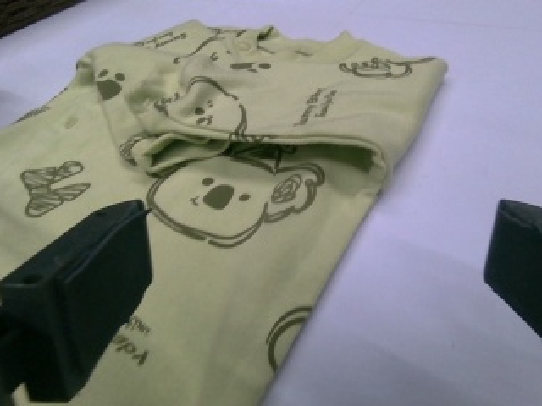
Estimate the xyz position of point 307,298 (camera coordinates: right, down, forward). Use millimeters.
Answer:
(13, 35, 134)

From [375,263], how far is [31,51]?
369 mm

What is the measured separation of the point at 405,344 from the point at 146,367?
0.283 feet

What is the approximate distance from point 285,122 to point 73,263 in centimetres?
13.3

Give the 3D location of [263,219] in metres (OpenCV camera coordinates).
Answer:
(-0.003, 0.007, 0.158)

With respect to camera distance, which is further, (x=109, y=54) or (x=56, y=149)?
(x=109, y=54)

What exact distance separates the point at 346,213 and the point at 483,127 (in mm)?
99

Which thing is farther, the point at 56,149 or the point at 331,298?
the point at 56,149

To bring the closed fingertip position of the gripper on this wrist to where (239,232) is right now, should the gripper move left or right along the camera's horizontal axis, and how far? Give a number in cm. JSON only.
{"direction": "left", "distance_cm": 2.7}

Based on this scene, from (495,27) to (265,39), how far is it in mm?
171

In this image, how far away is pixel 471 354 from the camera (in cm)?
11.6

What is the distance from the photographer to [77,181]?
0.640 feet

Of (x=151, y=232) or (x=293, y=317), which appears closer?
(x=293, y=317)

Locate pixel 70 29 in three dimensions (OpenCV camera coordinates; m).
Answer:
(-0.200, -0.173, 0.373)

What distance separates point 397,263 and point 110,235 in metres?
0.109

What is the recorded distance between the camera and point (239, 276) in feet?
0.458

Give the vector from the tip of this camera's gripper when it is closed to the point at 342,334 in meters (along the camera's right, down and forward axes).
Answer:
(0.012, 0.040, 0.017)

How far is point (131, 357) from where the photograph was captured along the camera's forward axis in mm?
124

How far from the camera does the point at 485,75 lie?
0.728 feet

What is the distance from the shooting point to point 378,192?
166mm

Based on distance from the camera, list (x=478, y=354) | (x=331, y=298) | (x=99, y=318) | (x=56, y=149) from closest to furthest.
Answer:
(x=99, y=318) → (x=478, y=354) → (x=331, y=298) → (x=56, y=149)

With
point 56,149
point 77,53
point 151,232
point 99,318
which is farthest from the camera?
point 77,53

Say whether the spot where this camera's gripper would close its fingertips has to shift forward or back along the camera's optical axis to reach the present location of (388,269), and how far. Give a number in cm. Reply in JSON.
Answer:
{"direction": "forward", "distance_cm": 3.1}

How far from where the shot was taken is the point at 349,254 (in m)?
0.150

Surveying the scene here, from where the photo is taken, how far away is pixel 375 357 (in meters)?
0.121

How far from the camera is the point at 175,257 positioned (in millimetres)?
152

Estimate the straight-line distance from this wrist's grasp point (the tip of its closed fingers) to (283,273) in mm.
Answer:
33
